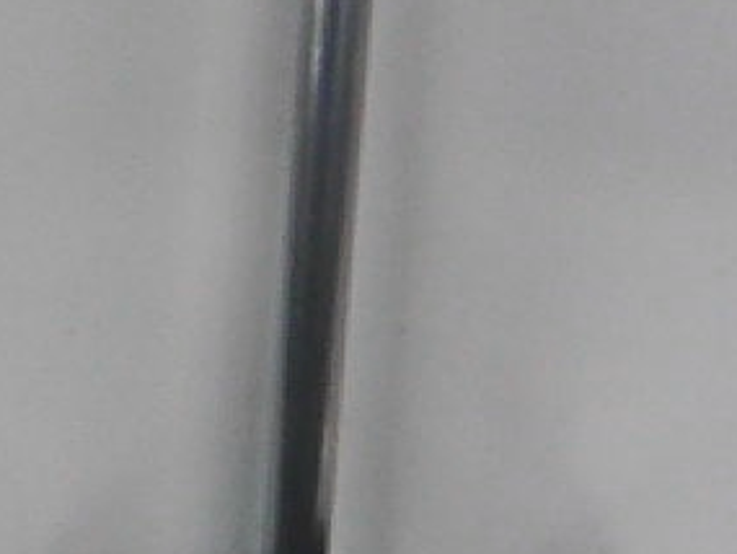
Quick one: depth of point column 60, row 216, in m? 0.116 m.
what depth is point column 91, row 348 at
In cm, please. 11.7 cm.
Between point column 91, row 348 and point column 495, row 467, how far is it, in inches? 1.5 in.
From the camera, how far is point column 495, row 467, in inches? 4.8 in.
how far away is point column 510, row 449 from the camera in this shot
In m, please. 0.121 m.
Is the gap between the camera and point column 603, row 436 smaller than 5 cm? No.
